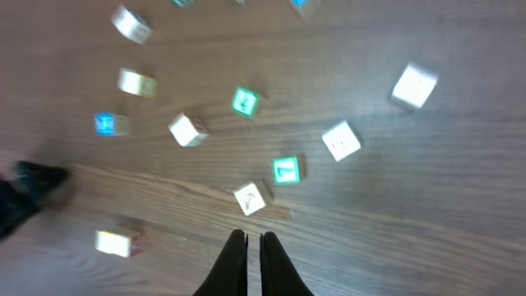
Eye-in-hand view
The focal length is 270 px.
Is the white cube at (340,140) sitting left or right of the fingertips?
=> That's right.
Estimate the camera's range to the white cube at (340,140). Roughly is fine.
=> It's about 28 centimeters away.
